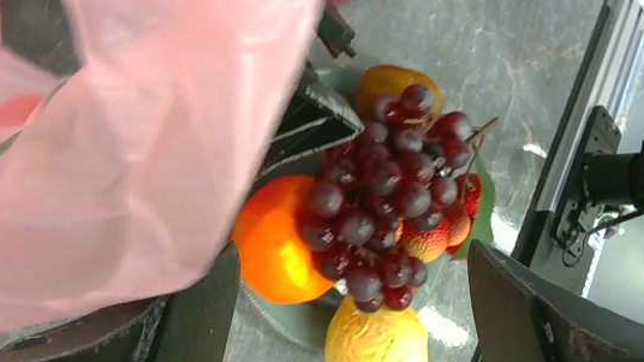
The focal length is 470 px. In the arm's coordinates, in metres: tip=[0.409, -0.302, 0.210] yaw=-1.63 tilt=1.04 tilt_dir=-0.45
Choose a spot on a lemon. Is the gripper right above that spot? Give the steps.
Lemon: pixel (376, 351)
Spot straight below the gripper: (192, 233)
Gap right in the image ≈ 0.097 m
Gap up in the image ≈ -0.075 m
Image right, in the arm's axes = (cos(yaw), sin(yaw)) = (cos(-1.63), sin(-1.63)) = (-0.059, -0.998)
Image up, in the arm's axes = (-sin(yaw), cos(yaw)) = (0.998, -0.059)
Move = gap right × image right + gap up × image up = 0.097 × (-0.059, -0.998) + (-0.075) × (0.998, -0.059) = (-0.081, -0.092) m
Goal = tip + move = (0.409, -0.302) + (-0.081, -0.092) = (0.328, -0.394) m
Length of the move = √((-0.081)² + (-0.092)²) = 0.123 m
Lined up (within 0.02 m)? 0.123 ≥ 0.02, so no
